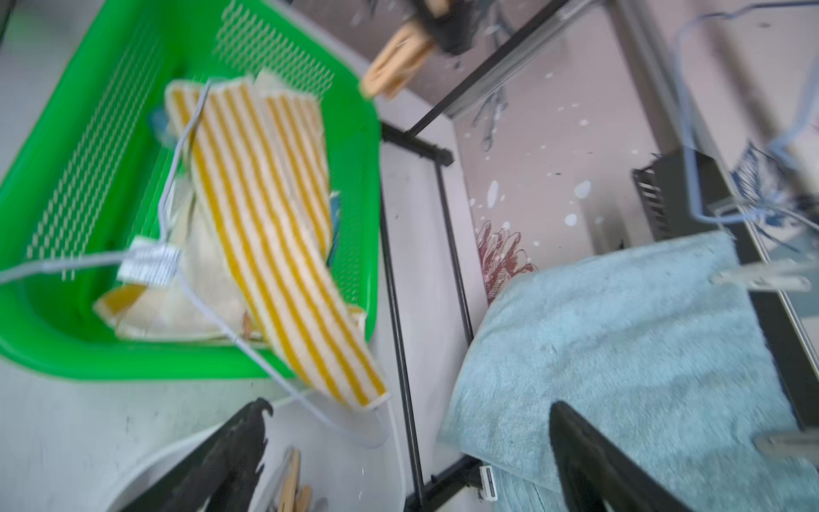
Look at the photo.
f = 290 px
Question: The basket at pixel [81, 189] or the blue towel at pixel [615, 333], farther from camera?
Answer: The blue towel sits farther back.

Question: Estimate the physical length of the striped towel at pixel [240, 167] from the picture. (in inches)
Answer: My estimate is 12.0 inches.

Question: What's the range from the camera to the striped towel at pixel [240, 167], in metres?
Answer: About 0.288 metres.

